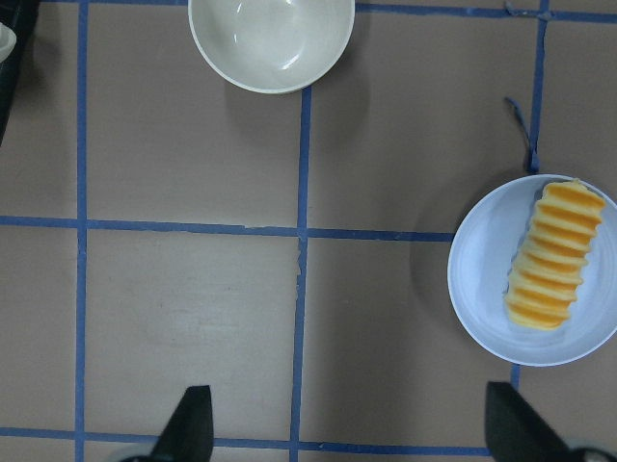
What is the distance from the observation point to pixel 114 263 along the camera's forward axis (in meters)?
0.487

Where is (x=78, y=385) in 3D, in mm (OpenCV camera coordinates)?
(-262, 174, 497)

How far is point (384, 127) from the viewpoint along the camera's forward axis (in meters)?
0.475

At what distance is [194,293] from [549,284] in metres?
0.368

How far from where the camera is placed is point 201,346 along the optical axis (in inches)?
19.39

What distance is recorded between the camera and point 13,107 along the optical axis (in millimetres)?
477

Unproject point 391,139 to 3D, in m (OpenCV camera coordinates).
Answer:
(0.084, -0.098, 0.476)

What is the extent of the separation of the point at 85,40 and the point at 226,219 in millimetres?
241

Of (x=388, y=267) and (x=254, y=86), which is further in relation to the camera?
(x=388, y=267)

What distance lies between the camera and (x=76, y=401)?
0.498 meters

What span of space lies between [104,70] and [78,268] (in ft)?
0.705

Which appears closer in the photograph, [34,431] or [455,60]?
[455,60]

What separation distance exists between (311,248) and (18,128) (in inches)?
13.44

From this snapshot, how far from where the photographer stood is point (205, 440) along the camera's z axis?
0.454 ft

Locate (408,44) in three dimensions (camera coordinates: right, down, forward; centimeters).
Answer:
(10.0, -19.6, 46.9)

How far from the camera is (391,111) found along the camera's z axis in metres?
0.474

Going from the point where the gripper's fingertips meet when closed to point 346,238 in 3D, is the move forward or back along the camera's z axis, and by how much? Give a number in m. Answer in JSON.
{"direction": "forward", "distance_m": 0.323}

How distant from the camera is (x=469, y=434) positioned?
1.635 feet

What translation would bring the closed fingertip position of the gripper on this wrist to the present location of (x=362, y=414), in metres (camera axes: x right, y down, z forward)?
(0.044, 0.147, 0.336)

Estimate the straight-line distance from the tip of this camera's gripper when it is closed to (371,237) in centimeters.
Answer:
33.1

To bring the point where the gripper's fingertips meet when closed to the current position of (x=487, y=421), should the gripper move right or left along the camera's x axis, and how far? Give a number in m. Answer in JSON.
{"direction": "right", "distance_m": 0.045}

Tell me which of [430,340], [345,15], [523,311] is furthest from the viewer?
[430,340]

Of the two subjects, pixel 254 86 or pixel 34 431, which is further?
pixel 34 431

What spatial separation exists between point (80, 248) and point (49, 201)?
61 millimetres

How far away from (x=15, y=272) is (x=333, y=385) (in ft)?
1.217

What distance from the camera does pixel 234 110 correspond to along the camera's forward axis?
0.475 metres

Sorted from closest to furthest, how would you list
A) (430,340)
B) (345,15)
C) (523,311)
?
(345,15), (523,311), (430,340)
